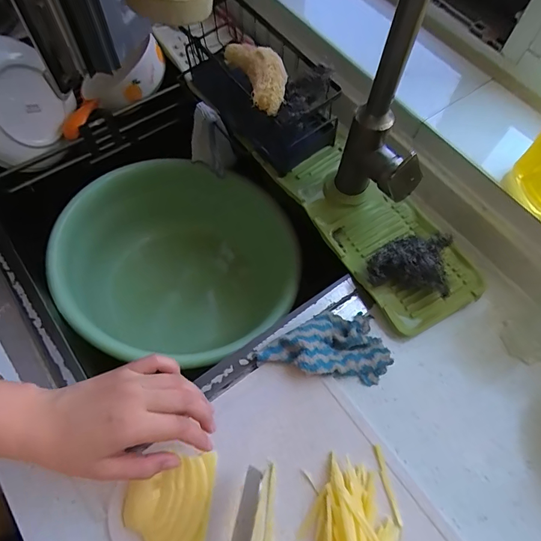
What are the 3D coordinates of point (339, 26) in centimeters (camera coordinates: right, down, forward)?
(12.9, -45.4, 75.3)

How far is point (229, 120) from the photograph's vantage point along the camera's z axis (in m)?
0.591

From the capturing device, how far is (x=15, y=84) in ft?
1.725

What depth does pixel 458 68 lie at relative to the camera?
21.42 inches

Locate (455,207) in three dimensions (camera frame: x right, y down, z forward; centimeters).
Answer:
(23.5, -8.0, 51.2)

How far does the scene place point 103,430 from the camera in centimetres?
31.0

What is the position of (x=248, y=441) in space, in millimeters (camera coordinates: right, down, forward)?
(-22, 169, 399)

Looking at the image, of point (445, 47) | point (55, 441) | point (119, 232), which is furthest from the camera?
point (119, 232)

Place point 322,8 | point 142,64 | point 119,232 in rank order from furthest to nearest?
point 322,8, point 119,232, point 142,64

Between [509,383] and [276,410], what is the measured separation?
0.840 ft

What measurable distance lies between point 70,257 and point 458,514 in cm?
53.2

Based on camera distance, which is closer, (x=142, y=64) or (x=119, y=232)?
(x=142, y=64)

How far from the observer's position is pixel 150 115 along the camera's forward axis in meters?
0.637

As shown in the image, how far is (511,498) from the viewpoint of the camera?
38.9 cm

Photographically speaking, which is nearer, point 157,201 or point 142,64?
point 142,64

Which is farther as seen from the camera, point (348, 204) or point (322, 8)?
point (322, 8)

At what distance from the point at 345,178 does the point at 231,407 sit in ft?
0.984

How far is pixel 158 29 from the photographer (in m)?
0.599

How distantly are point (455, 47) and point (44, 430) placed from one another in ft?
2.007

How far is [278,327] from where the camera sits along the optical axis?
0.452m

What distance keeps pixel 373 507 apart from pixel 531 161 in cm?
39.0

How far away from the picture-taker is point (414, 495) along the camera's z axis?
389 mm

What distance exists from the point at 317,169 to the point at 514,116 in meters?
0.346
